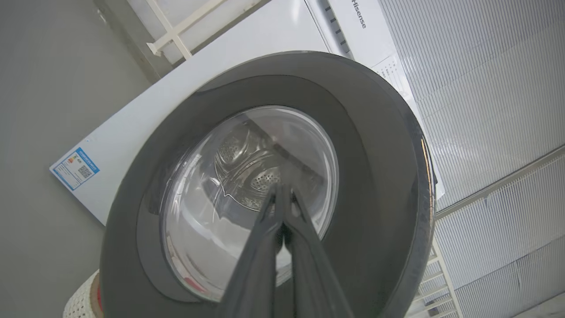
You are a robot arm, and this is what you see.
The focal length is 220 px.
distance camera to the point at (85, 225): 526 mm
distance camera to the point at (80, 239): 502 mm
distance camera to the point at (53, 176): 500 mm
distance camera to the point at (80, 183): 523 mm
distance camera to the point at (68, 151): 511 mm
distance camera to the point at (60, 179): 514 mm
